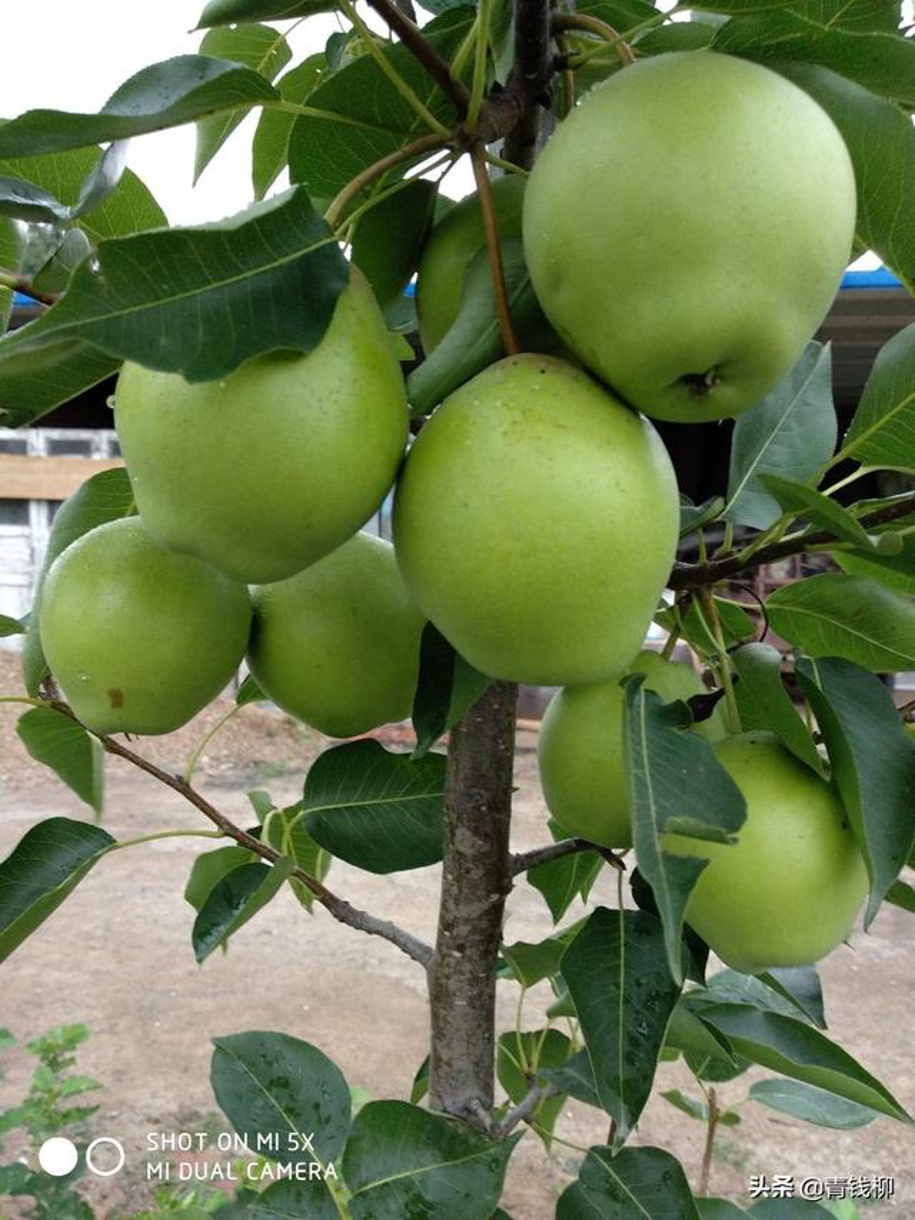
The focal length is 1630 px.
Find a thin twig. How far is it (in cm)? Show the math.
Position in the image: (266, 851)
Endpoints: (49, 700), (429, 966)
Size in the image = sqrt((429 - 49)^2 + (966 - 700)^2) = 464 px
Real size: about 17.1 cm
Depth = focal length * real size / size in the image = 1630 * 17.1 / 464 = 60.1 cm
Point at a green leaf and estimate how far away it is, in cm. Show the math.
Position in the image: (674, 803)
Endpoints: (636, 677), (679, 977)
Size in the image = sqrt((679 - 636)^2 + (977 - 677)^2) = 303 px
Real size: about 7.5 cm
Depth = focal length * real size / size in the image = 1630 * 7.5 / 303 = 40.3 cm
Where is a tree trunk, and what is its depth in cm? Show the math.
Position in the image: (473, 906)
Endpoints: (456, 1116), (495, 682)
Size in the image = sqrt((495 - 456)^2 + (1116 - 682)^2) = 436 px
Real size: about 14.4 cm
Depth = focal length * real size / size in the image = 1630 * 14.4 / 436 = 53.8 cm
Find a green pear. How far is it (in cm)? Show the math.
Position in the image: (689, 230)
Endpoints: (661, 416), (718, 56)
Size in the image = sqrt((718 - 661)^2 + (416 - 56)^2) = 364 px
Real size: about 8.9 cm
Depth = focal length * real size / size in the image = 1630 * 8.9 / 364 = 39.9 cm
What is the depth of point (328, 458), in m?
0.402
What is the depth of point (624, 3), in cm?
50.5
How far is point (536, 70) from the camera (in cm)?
45.8
